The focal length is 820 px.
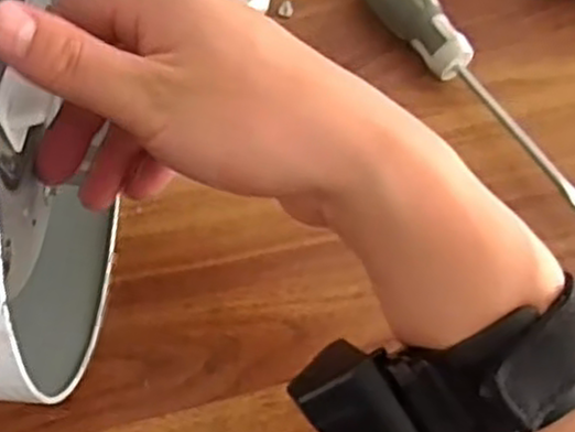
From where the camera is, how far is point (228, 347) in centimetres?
37.1

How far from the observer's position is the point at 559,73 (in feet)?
1.529

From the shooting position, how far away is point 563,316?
0.833 ft

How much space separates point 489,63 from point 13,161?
0.278 meters

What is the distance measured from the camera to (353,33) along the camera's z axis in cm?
46.3

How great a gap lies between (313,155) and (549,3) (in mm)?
287

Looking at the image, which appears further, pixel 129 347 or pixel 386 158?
pixel 129 347

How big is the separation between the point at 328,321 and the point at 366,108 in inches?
5.85

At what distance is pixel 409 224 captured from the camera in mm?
255

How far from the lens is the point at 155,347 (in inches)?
14.58

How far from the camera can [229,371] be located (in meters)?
0.366

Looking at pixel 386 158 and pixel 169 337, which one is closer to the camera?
pixel 386 158

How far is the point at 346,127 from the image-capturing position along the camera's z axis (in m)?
0.255

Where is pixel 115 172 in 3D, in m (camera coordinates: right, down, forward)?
(-0.070, -0.017, 0.329)

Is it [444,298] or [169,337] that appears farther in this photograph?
[169,337]

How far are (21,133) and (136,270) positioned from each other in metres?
0.115

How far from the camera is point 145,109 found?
26.4 centimetres

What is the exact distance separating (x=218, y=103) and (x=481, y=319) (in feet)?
0.347

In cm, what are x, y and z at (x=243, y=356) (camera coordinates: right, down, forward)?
(-2.0, 6.5, 37.0)

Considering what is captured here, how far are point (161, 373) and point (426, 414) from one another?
13.9 cm

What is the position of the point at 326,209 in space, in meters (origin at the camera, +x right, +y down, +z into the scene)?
(0.013, -0.002, 0.275)
